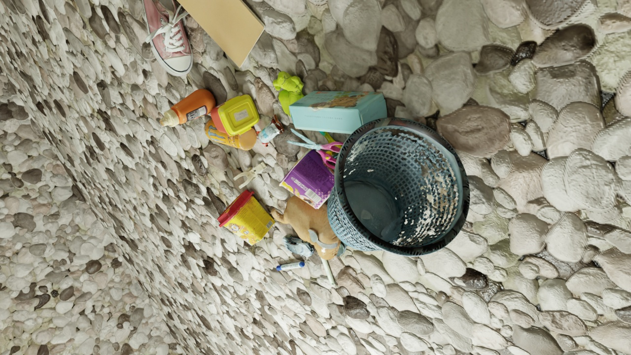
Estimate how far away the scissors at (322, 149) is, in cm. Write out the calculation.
Edge pixels: (287, 141), (336, 157)
True span across the line of sight: about 10.1 cm
Apparent span = sqrt((336 - 287)^2 + (157 - 141)^2) = 52 px
Focal length: about 450 px
Depth = focal length * true span / apparent span = 450 * 10.1 / 52 = 87.4 cm
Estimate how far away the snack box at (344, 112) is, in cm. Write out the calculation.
Edge pixels: (289, 112), (387, 112)
True span across the line of sight: about 17.8 cm
Apparent span = 387 - 289 = 98 px
Depth = focal length * true span / apparent span = 450 * 17.8 / 98 = 81.7 cm
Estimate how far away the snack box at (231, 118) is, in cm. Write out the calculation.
Edge pixels: (215, 126), (255, 106)
True span across the line of sight: about 10.5 cm
Apparent span = sqrt((255 - 215)^2 + (126 - 106)^2) = 45 px
Depth = focal length * true span / apparent span = 450 * 10.5 / 45 = 105.0 cm
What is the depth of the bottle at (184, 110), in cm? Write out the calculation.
Edge pixels: (159, 121), (215, 99)
True span across the line of sight: about 14.7 cm
Apparent span = sqrt((215 - 159)^2 + (121 - 99)^2) = 60 px
Depth = focal length * true span / apparent span = 450 * 14.7 / 60 = 110.2 cm
